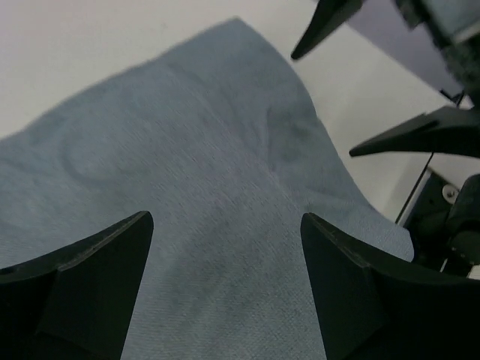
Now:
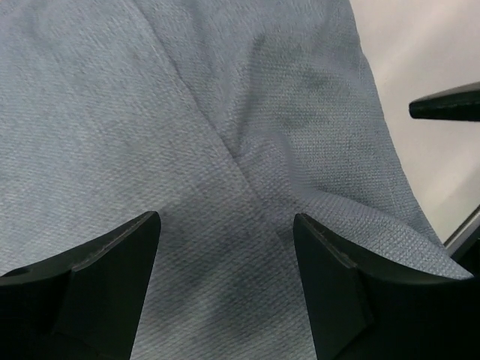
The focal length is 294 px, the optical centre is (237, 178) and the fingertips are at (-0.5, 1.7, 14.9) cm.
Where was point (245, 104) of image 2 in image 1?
[268, 143]
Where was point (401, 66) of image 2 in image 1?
[340, 119]
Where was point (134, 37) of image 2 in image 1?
[201, 109]
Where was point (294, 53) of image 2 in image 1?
[286, 116]
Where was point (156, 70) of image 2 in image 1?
[218, 126]
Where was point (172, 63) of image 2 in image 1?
[225, 122]
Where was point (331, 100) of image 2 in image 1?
[307, 143]
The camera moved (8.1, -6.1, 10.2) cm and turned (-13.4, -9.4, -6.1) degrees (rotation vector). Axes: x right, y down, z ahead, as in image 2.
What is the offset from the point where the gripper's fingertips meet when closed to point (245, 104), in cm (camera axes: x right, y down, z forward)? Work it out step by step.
In image 1: (268, 143)
Lens distortion: small
With the camera's turn undone = (268, 143) rotated by (13.4, 9.4, 6.1) degrees = (329, 74)
Disparity in x = 329 - 245 = 84 px
Pixels from centre = 329 - 237 = 92 px
Depth = (focal length * move right - pixels from centre * move ahead) / disparity = (294 * 8.1 - 92 * 10.2) / 84 = (2381.4 - 938.4) / 84 = 1443 / 84 = 17.2 cm
Right of the camera = (x - centre x) * depth / focal length = (245 - 237) * 17.2 / 294 = 0.5 cm
Down from the camera = (y - centre y) * depth / focal length = (104 - 178) * 17.2 / 294 = -4.3 cm
From the fingertips = (right, down, depth) - fingertips = (0.5, -4.3, 17.2) - (-0.5, 1.7, 14.9) = (1.0, -6.0, 2.3) cm
Is that point where the fingertips would close? no
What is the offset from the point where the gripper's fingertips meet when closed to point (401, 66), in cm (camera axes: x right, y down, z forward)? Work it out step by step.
In image 1: (340, 119)
Lens distortion: small, but the shift is too small to rely on once the turn is undone
Depth ≈ 26.0 cm
Right of the camera = (x - centre x) * depth / focal length = (401 - 237) * 26.0 / 294 = 14.5 cm
Down from the camera = (y - centre y) * depth / focal length = (66 - 178) * 26.0 / 294 = -9.9 cm
From the fingertips = (right, down, depth) - fingertips = (14.5, -9.9, 26.0) - (-0.5, 1.7, 14.9) = (15.0, -11.6, 11.1) cm
Is that point where the fingertips would close? no
